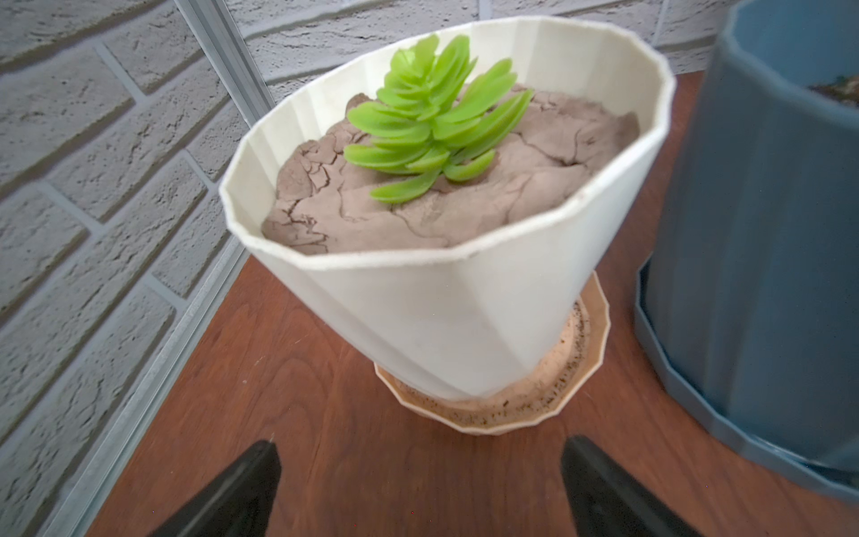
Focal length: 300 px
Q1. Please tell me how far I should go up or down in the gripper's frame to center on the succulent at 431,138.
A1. The up/down offset of the succulent at 431,138 from the tool axis, in the gripper frame, is 8.1 cm up.

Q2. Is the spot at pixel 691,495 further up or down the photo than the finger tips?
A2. In the photo, the spot at pixel 691,495 appears further down.

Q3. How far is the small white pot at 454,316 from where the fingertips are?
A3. The fingertips are 4.8 cm from the small white pot at 454,316.

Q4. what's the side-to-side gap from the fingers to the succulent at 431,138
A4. For the succulent at 431,138: 0.3 cm right.

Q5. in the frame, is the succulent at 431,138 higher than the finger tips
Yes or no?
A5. Yes.

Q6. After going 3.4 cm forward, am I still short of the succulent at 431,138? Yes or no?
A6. yes

